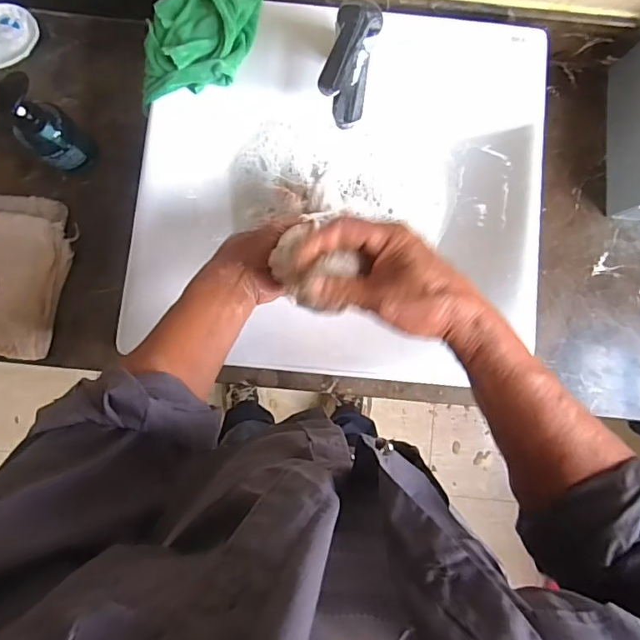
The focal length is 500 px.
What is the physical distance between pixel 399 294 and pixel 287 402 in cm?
106.5

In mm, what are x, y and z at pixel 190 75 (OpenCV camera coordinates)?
(-151, -285, 559)

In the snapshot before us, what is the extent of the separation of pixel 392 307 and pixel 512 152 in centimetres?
34.4

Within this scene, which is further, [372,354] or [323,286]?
[372,354]

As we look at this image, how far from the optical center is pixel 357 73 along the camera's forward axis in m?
0.534

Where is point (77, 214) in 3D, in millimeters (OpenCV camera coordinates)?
(-354, -157, 729)

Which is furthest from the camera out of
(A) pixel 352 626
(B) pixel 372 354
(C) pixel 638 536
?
(B) pixel 372 354

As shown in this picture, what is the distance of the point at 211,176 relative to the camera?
628 mm

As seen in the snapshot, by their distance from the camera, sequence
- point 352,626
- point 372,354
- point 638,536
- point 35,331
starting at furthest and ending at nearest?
point 35,331 → point 372,354 → point 638,536 → point 352,626

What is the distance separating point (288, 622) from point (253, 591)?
0.076 ft

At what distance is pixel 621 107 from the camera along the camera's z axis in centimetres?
68.4

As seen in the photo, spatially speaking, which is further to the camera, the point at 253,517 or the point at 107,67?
the point at 107,67

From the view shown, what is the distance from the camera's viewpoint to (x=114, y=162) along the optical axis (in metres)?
0.731

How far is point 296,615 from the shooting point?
0.669ft

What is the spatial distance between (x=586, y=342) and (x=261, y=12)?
0.617 metres

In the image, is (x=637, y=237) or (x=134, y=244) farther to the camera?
(x=637, y=237)

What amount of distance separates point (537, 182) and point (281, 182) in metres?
0.308

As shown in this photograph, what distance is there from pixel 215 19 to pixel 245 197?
0.211 meters

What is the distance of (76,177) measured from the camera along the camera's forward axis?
2.395 feet

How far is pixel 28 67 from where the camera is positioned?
28.92 inches

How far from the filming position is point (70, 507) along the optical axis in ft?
1.080

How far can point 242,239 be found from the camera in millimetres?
505

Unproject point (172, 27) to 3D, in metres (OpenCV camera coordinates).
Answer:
(-0.178, -0.354, 0.575)
